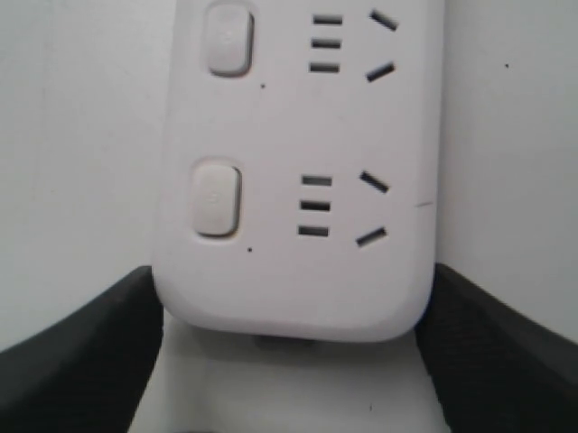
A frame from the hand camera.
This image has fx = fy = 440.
**Question:** which closer to fingertip, the power strip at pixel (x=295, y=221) or the switch at pixel (x=229, y=22)
(A) the power strip
(B) the switch
**Answer:** (A)

